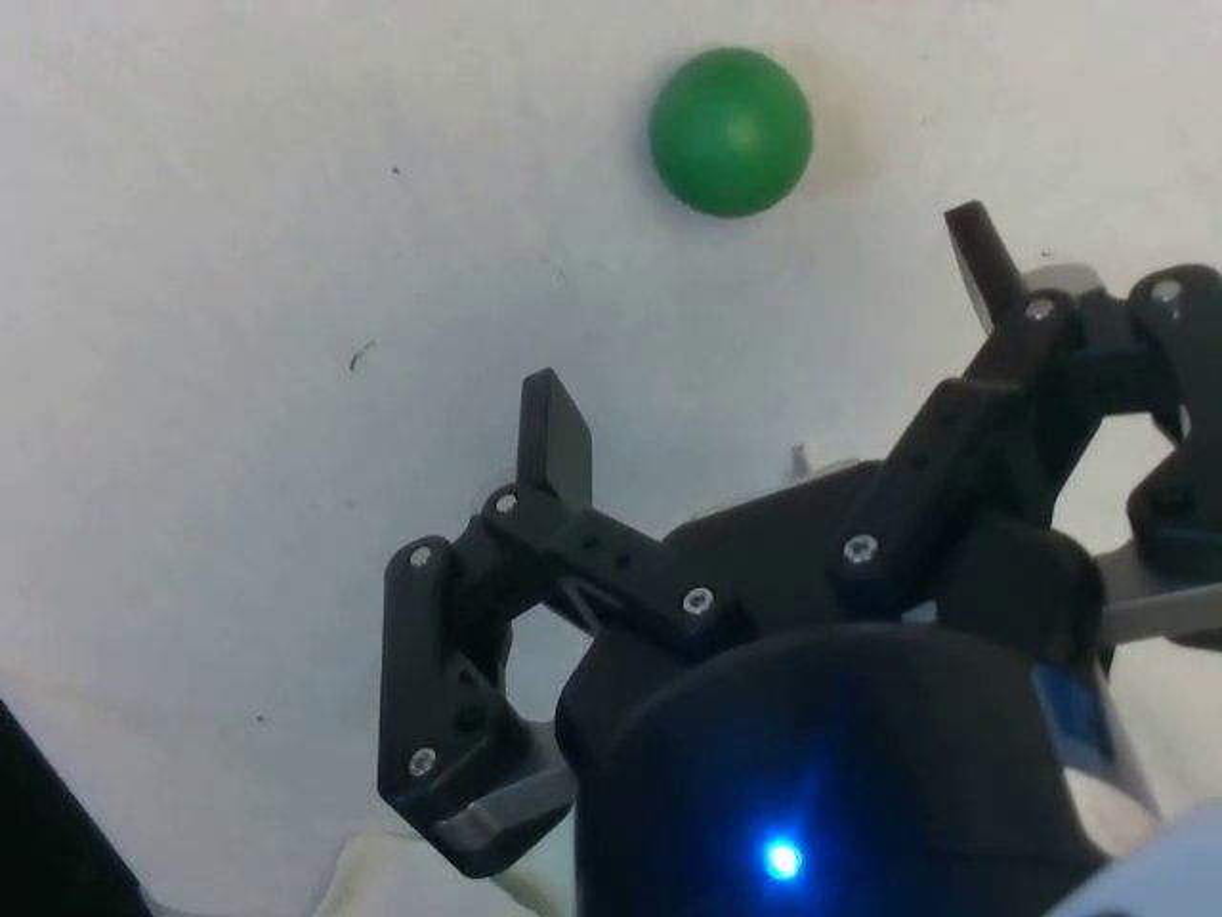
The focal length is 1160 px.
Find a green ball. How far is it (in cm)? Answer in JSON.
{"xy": [732, 128], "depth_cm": 30.0}
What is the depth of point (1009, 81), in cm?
32.2
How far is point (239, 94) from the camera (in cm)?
34.2
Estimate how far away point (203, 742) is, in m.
0.55
